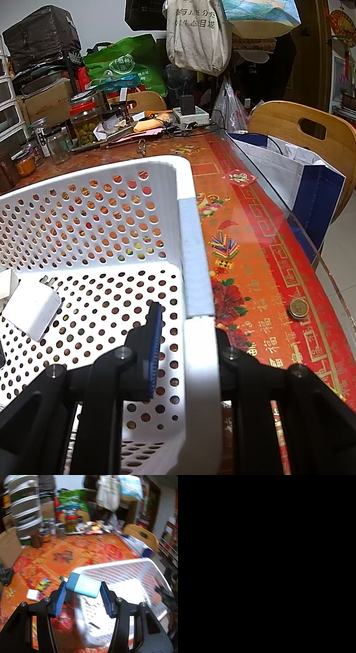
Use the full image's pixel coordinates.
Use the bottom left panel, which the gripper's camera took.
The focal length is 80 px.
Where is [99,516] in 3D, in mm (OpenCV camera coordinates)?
(165, -675, 1054)

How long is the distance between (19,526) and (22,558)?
0.257 metres

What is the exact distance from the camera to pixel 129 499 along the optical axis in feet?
2.043

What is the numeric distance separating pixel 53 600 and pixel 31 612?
0.028m

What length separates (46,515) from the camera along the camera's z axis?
0.794 meters

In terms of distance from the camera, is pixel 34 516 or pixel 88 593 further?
pixel 34 516

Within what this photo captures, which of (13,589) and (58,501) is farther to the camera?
(58,501)

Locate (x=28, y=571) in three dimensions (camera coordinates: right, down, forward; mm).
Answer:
(-323, 42, 369)

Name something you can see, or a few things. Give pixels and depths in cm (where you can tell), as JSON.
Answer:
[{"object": "cardboard box", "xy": [5, 547]}, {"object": "white perforated basket", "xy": [114, 564], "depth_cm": 25.7}, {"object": "yellow toy", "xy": [43, 584], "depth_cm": 29.9}, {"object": "white adapter", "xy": [32, 595], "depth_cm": 25.5}]

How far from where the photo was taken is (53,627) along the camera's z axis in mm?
208

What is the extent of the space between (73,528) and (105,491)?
1.770ft

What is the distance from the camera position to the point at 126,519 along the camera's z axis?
0.979m

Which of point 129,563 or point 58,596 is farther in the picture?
point 129,563

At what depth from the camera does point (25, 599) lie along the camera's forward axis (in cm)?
25.9

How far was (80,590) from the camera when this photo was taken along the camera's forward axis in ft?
0.341

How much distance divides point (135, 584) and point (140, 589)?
0.125 ft

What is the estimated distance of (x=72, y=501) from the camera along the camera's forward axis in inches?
33.65

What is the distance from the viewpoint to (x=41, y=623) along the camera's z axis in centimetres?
4.3
